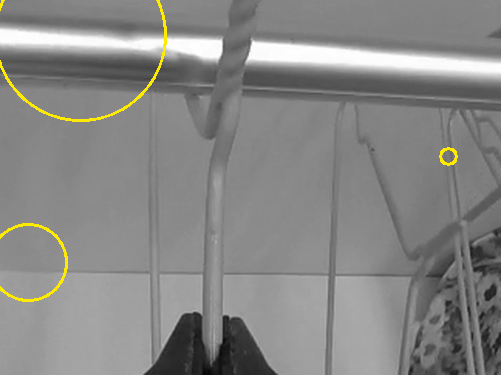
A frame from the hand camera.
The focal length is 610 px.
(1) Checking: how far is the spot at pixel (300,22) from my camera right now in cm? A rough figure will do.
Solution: 49cm
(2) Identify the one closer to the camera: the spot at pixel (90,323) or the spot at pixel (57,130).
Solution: the spot at pixel (57,130)
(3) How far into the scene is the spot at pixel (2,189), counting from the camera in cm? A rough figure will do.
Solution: 59cm
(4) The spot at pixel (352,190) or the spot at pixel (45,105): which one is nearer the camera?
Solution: the spot at pixel (45,105)
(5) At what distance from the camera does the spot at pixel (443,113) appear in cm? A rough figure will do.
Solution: 58cm
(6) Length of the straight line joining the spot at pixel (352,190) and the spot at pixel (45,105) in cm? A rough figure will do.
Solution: 32cm
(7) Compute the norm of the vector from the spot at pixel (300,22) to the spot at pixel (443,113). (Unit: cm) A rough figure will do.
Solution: 18cm
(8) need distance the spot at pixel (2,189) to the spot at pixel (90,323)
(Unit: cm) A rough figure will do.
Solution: 19cm
